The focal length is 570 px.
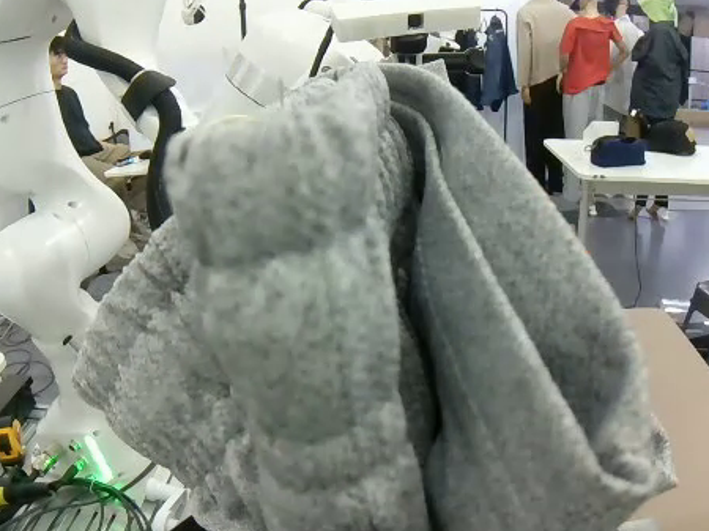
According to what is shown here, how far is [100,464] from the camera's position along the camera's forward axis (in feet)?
2.332

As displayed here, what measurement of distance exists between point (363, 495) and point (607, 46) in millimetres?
3968

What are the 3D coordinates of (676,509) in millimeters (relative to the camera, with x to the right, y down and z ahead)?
(303, 235, 448)

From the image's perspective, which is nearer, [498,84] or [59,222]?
[59,222]

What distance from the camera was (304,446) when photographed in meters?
0.069

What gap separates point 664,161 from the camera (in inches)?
70.08

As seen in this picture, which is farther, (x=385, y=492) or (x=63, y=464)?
(x=63, y=464)

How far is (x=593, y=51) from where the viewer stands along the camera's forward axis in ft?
11.019

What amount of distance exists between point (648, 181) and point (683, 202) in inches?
117.26

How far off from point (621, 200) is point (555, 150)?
2258mm

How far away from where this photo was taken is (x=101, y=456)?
2.340 feet

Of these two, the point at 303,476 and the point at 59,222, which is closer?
the point at 303,476

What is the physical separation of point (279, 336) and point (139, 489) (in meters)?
0.774

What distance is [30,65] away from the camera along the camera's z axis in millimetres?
630

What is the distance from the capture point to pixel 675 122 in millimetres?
1873

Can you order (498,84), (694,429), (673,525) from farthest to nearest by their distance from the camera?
(498,84) > (694,429) > (673,525)

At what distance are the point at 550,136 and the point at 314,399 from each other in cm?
417.4

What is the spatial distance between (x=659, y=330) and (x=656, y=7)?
134.80 inches

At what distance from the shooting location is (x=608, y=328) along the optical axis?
7.0cm

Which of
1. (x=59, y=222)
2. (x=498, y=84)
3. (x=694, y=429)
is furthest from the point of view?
(x=498, y=84)

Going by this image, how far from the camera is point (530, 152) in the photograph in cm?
401.0

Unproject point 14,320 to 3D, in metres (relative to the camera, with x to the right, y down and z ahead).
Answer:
(-0.411, 0.066, 0.602)

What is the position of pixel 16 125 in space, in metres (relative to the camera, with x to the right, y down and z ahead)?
(-0.445, -0.181, 0.641)
